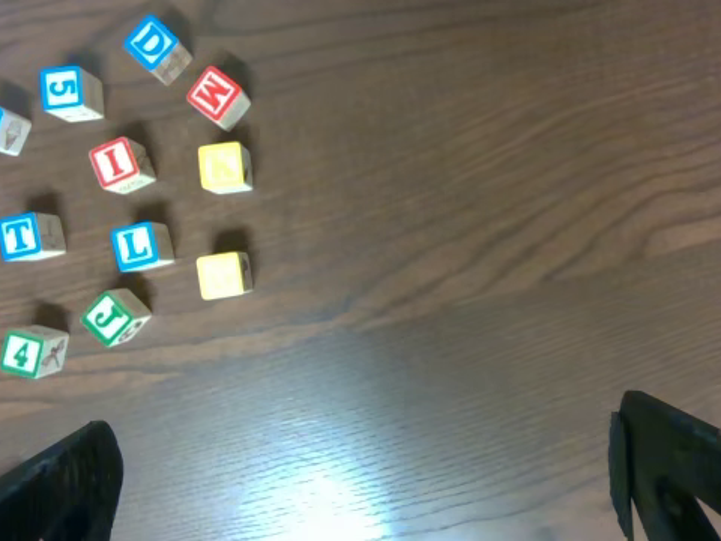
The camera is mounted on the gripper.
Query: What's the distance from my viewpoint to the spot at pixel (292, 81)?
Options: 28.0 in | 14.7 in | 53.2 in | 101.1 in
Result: 14.7 in
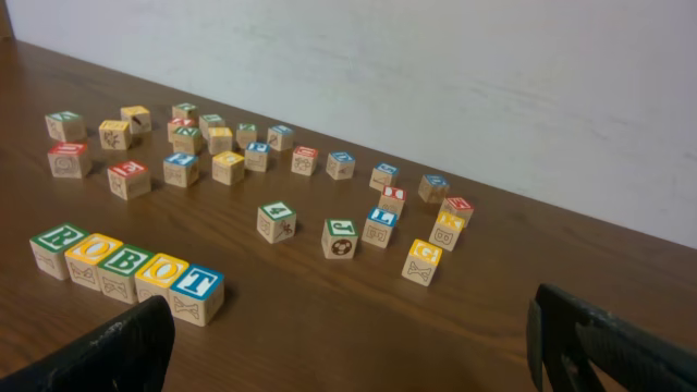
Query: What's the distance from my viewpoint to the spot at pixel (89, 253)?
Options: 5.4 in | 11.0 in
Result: 11.0 in
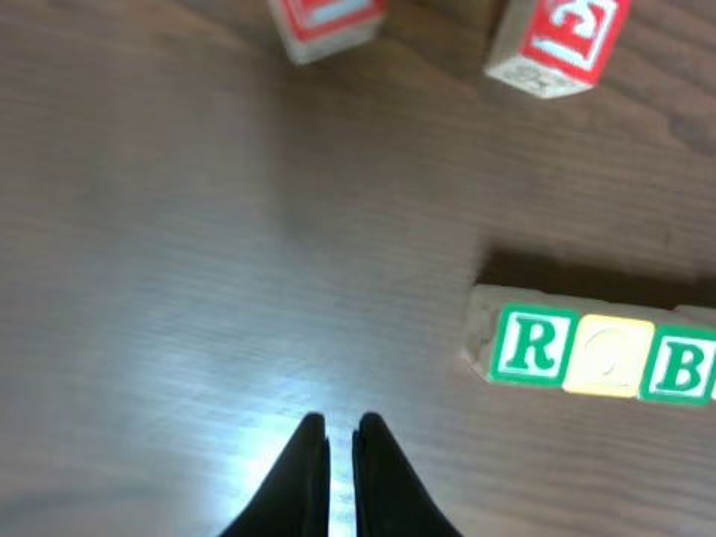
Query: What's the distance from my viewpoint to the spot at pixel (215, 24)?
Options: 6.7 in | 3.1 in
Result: 6.7 in
